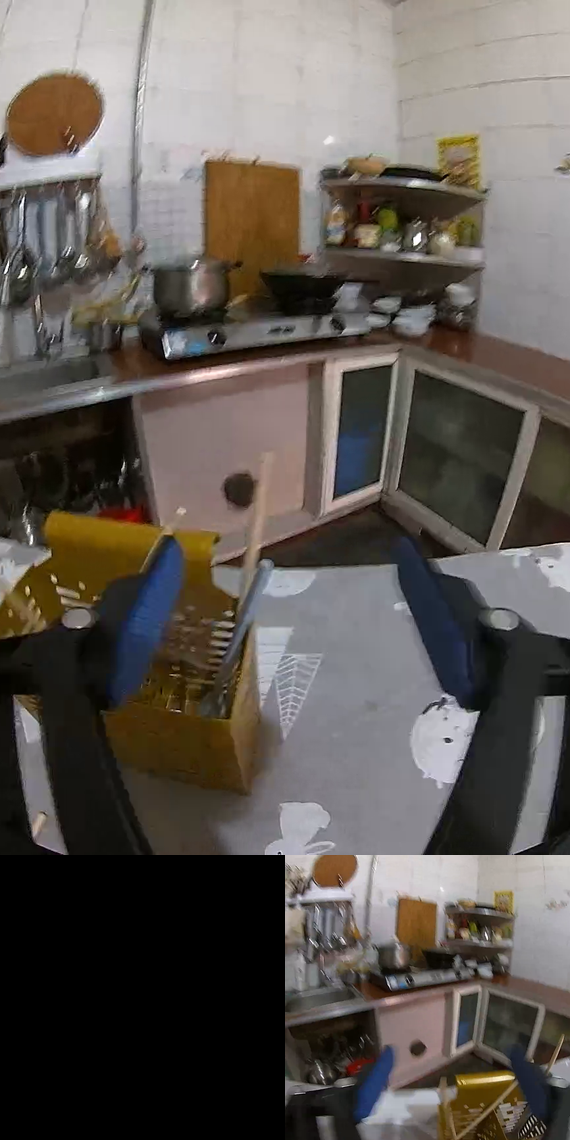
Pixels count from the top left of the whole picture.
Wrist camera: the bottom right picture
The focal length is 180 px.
Pick the nearer of point x=548, y=959 and point x=328, y=957.
point x=328, y=957
What's the depth of point x=382, y=898 in this frame? [m] No need to be exact. Just the number.
1.3
Measure point x=328, y=957 to point x=382, y=898, straight line. [m] No need to be exact. Just the number.
0.7
